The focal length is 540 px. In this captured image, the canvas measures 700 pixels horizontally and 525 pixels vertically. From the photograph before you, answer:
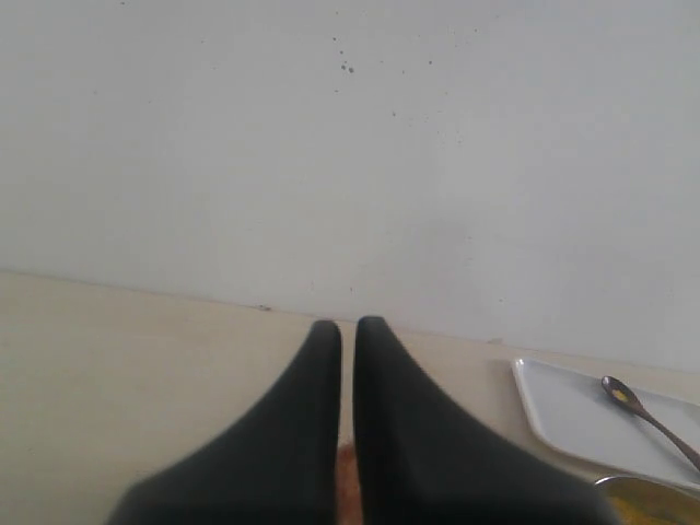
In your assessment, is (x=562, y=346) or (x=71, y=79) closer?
(x=71, y=79)

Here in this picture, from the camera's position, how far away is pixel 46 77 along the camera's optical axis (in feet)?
1.992

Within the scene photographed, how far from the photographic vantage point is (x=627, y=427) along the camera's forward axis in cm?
66.5

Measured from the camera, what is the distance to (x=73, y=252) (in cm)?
68.9

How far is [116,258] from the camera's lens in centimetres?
69.8

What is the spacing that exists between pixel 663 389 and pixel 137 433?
2.391 feet

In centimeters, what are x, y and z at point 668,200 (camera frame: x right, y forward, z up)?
(44.5, 75.4, 5.2)

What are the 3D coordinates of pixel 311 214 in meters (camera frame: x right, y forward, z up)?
(-0.048, 0.705, 0.031)

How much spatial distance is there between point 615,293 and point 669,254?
93mm

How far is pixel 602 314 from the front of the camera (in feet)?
2.696

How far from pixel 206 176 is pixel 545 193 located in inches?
17.57

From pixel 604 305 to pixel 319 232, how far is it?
0.447 metres

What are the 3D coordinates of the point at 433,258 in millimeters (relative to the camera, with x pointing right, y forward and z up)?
(120, 751, -29)

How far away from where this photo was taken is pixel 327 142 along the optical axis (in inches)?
26.44

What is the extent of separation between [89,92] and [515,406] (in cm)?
61.7

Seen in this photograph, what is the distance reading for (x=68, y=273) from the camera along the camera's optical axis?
699 millimetres

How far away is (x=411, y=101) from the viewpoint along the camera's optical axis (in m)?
0.664

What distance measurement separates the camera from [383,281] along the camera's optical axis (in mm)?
756

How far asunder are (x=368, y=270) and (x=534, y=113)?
0.297 m
